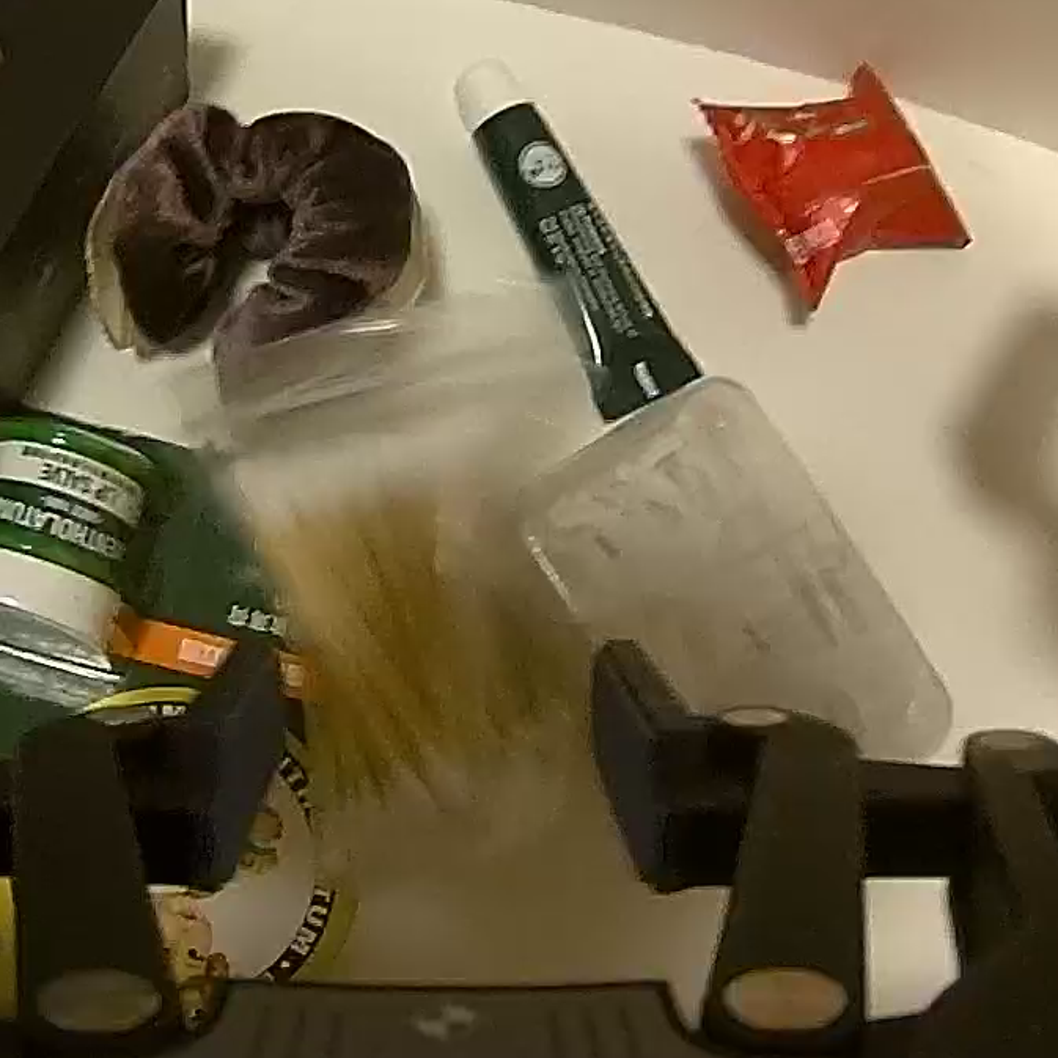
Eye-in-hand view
**Question:** Reading the image from right to left, which do you come to first, the red packet at (844, 175) or the green jar?
**Answer:** the red packet

**Question:** To widen the gap between the dark scrunchie and the green tube by nudging only the green tube, which side of the green tube do you touch, right or left, in the camera's view?
**Answer:** left

**Question:** For an observer opposite the camera and looking at it, does the dark scrunchie appear to the right of the red packet at (844, 175)?
**Answer:** yes

**Question:** To move the green jar farther from the frame's centre, would a left or right pan of the camera help?
**Answer:** right

**Question:** Counting pixel rows from the top of the image, which of the dark scrunchie or the green jar has the lower row index?
**Answer:** the dark scrunchie

